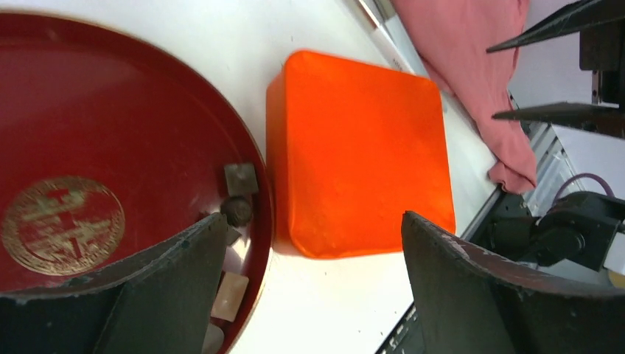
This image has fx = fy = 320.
[request] If this photo were placed immediately to the right of another photo, would the gold emblem be closer to the join than to this photo's outer edge?
[reply] yes
[request] Should the gripper head left in the camera's view if it wants to get sideways closer to the gold emblem?
[reply] yes
